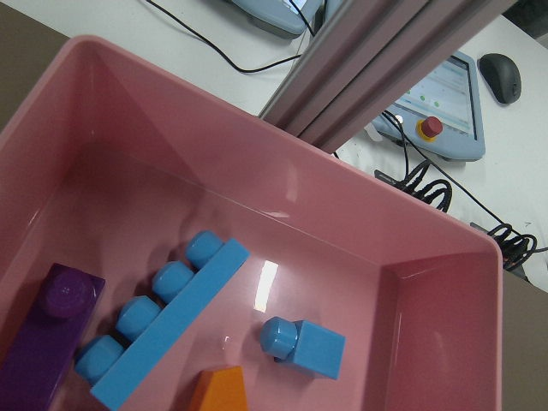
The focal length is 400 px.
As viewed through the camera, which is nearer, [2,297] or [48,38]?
[2,297]

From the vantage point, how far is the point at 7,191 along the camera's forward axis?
20.7 cm

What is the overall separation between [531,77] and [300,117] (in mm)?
812

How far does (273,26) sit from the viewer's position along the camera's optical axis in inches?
21.82

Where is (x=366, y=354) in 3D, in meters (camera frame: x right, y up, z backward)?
(0.078, -0.125, -0.340)

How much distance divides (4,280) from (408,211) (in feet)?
0.902

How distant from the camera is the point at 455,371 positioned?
0.948 feet

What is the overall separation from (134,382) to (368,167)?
427mm

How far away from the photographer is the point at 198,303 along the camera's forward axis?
0.263 meters

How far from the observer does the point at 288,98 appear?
0.277 metres

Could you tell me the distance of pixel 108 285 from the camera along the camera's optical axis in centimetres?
27.4

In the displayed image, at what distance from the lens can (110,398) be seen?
0.743 feet

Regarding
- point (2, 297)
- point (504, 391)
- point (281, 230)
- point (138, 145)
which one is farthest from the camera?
point (504, 391)

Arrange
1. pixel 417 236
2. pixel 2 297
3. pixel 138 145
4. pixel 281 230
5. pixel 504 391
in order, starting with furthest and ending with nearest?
pixel 504 391 → pixel 281 230 → pixel 417 236 → pixel 138 145 → pixel 2 297

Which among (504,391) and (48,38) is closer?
(48,38)

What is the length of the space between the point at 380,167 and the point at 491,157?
10.06 inches

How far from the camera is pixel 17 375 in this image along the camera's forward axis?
8.26 inches

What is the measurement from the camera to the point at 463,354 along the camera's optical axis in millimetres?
290

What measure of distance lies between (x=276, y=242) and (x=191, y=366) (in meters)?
0.117

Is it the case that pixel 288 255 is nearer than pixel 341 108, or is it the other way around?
pixel 341 108

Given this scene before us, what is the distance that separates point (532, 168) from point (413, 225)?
0.576 m

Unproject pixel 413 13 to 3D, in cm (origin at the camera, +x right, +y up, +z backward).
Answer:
(6.9, 9.8, -19.9)

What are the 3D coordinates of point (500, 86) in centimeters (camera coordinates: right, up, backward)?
(43.0, 23.0, -75.5)
